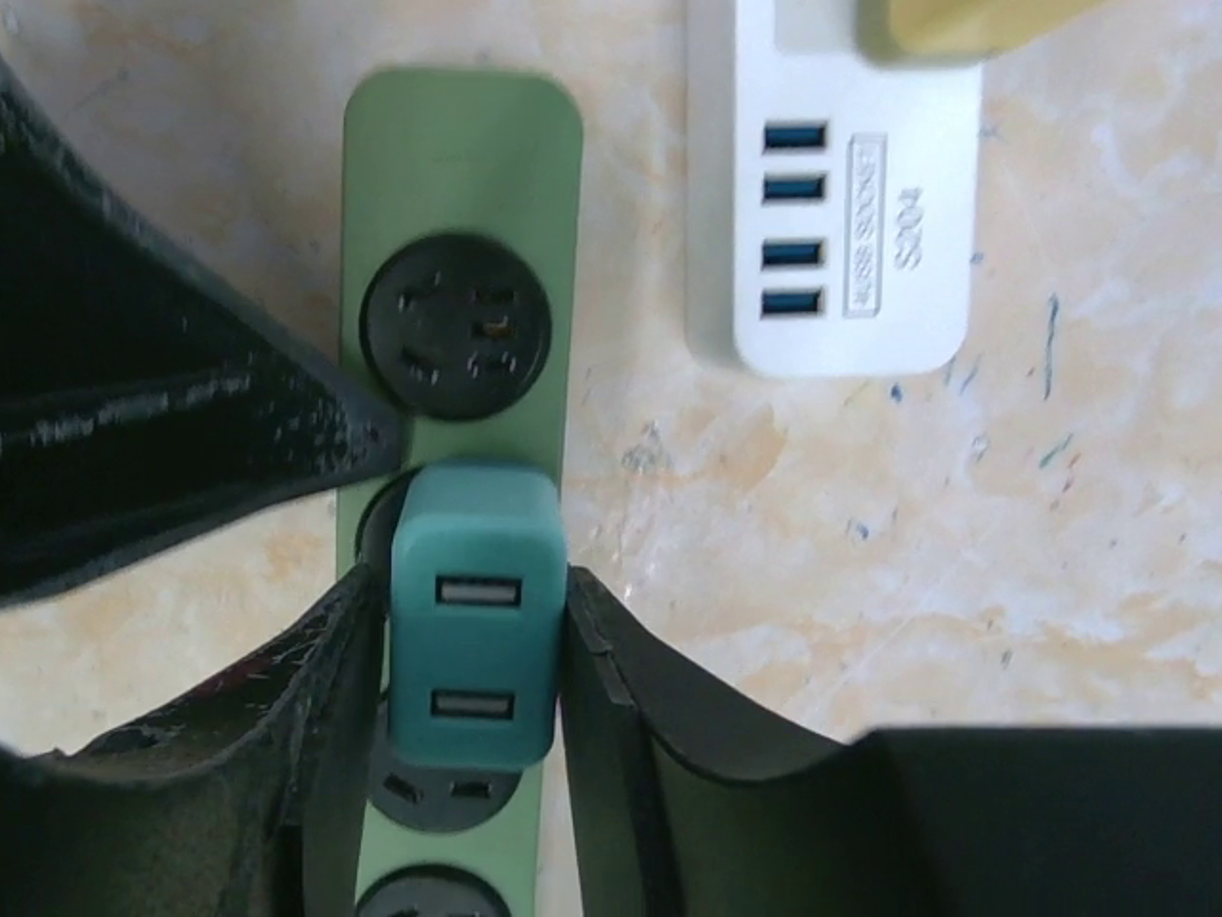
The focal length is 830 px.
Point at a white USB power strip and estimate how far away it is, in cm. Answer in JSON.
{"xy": [829, 134], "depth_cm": 15.6}
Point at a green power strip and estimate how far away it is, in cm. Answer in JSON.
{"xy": [463, 138], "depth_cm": 15.5}
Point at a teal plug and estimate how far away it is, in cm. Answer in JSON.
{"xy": [480, 543], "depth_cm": 12.1}
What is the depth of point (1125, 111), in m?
0.188
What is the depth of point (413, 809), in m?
0.174
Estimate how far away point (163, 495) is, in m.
0.132
